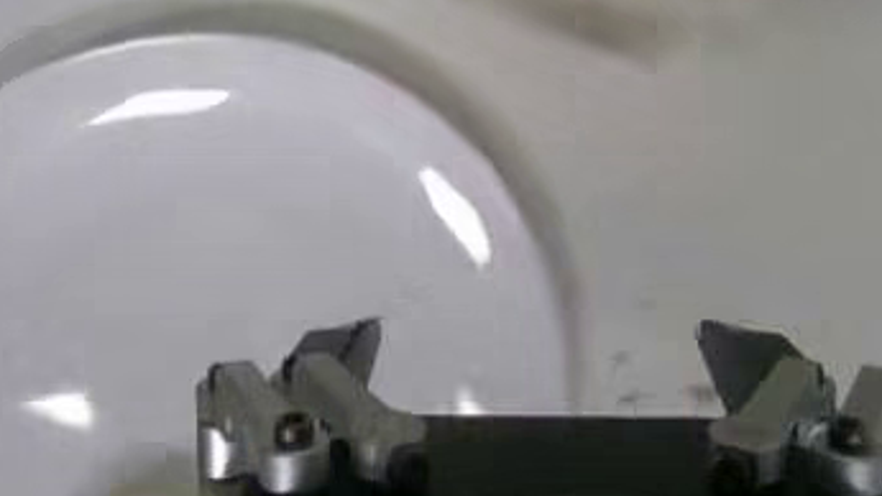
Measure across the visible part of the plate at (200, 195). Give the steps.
True span ~ 18.0 cm
Edges: (40, 70), (183, 465)
Apparent span = sqrt((183 - 40)**2 + (465 - 70)**2) = 420 px
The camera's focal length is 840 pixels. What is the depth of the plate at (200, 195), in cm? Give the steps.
Distance from the camera = focal length * true span / apparent span = 840 * 18.0 / 420 = 36.0 cm
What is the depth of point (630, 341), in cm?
42.5
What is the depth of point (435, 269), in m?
0.393
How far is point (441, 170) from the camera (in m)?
0.386
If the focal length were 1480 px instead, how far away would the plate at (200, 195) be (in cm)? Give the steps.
Distance from the camera = focal length * true span / apparent span = 1480 * 18.0 / 420 = 63.4 cm
